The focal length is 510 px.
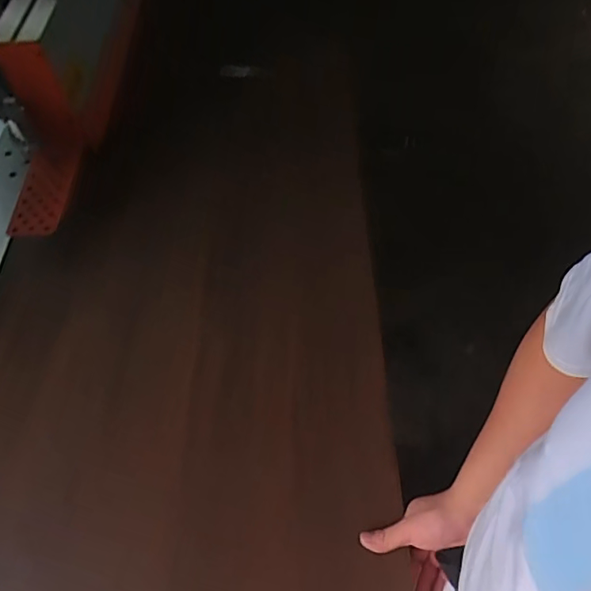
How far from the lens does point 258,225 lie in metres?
0.778

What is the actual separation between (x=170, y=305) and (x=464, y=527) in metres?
0.553

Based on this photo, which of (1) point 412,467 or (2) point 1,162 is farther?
(2) point 1,162

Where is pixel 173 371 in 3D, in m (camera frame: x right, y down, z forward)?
(-0.191, 0.120, 0.811)

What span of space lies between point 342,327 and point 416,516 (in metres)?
0.232

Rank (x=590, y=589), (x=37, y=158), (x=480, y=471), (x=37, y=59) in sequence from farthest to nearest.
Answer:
(x=37, y=158) > (x=37, y=59) > (x=480, y=471) > (x=590, y=589)

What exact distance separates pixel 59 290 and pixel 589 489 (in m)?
0.794

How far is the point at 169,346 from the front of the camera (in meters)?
0.819

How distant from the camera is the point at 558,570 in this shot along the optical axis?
0.263 metres

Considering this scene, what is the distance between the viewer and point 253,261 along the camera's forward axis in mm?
822

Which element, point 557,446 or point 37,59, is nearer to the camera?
point 557,446

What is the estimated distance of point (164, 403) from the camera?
2.640 ft

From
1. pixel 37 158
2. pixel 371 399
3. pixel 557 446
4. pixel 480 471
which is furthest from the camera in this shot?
pixel 37 158

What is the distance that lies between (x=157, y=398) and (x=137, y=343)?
0.095 m

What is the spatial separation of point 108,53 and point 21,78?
12.23 inches

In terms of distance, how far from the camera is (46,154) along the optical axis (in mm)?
851

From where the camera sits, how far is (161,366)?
0.820 meters

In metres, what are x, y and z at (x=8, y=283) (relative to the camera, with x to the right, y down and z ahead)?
(-0.445, -0.018, 0.817)

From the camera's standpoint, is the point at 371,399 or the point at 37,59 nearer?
the point at 371,399

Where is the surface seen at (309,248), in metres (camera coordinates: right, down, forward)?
(0.021, -0.069, 0.758)

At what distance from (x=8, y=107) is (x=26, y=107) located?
0.033 meters

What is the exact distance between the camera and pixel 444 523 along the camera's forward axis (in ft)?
1.713

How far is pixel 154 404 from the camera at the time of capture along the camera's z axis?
812mm
